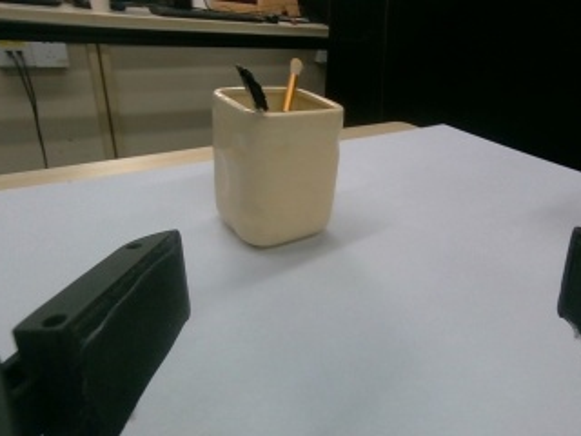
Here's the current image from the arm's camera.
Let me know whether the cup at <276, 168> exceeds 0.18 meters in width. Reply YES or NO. NO
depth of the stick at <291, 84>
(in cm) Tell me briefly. In camera coordinates, the stick at <291, 84> has a depth of 33.6 centimeters.
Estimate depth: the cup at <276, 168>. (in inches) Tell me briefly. The cup at <276, 168> has a depth from the camera of 10.9 inches.
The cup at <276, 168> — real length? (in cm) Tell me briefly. The true length of the cup at <276, 168>, not its pixel size, is 13.5 centimeters.
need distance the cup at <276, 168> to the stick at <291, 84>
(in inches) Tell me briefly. Between the cup at <276, 168> and the stick at <291, 84>, the distance is 3.9 inches.
